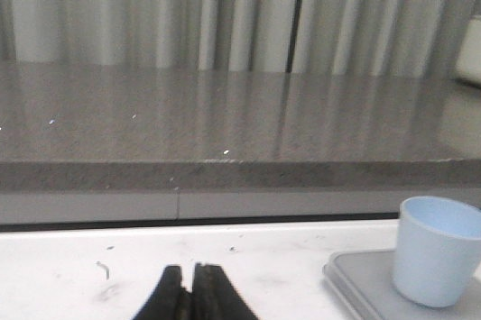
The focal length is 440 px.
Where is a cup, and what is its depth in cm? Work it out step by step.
Position in the image: (439, 254)
Edges: (432, 307), (445, 198)
Size in pixels = √((445 − 432)² + (307 − 198)²) = 110 px
True size ≈ 10.2 cm
Distance from the camera = focal length × true size ÷ size in pixels = 440 × 10.2 ÷ 110 = 40.8 cm
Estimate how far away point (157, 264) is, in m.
0.503
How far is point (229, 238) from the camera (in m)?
0.565
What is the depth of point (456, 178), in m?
0.627
